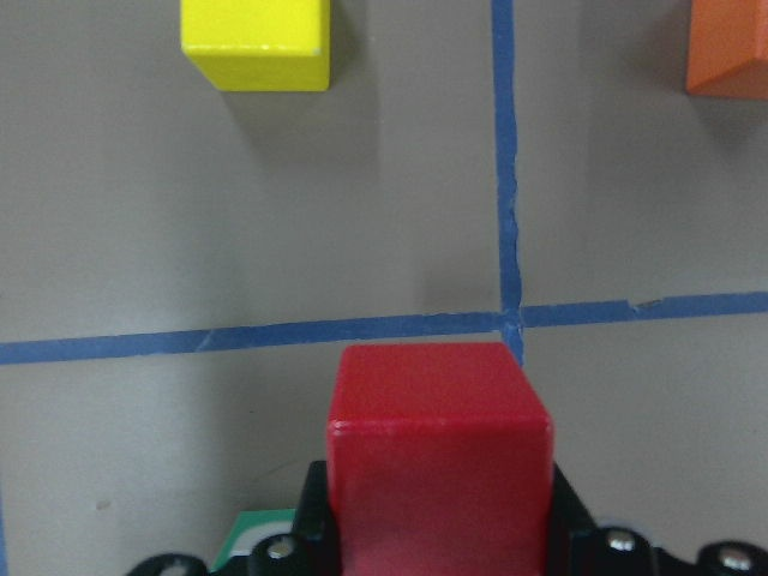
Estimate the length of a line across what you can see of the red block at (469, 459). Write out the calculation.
True span ≈ 5.0 cm
Edges: (329, 459), (551, 459)
Span in the image = 551 - 329 = 222 px
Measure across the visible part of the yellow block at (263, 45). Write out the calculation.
True span ≈ 5.2 cm
Edges: (181, 45), (329, 45)
Span in the image = 329 - 181 = 148 px
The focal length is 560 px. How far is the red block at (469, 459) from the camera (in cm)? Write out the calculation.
Distance = focal length × true span / span in the image = 560 × 5.0 / 222 = 12.6 cm
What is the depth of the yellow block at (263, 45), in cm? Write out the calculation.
Distance = focal length × true span / span in the image = 560 × 5.2 / 148 = 19.7 cm
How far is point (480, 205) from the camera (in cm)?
25.1
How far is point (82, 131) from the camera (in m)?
0.242
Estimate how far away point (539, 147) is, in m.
0.250
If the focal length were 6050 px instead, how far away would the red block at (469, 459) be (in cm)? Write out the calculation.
Distance = focal length × true span / span in the image = 6050 × 5.0 / 222 = 136.3 cm
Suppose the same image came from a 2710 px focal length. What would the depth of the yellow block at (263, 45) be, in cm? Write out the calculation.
Distance = focal length × true span / span in the image = 2710 × 5.2 / 148 = 95.2 cm
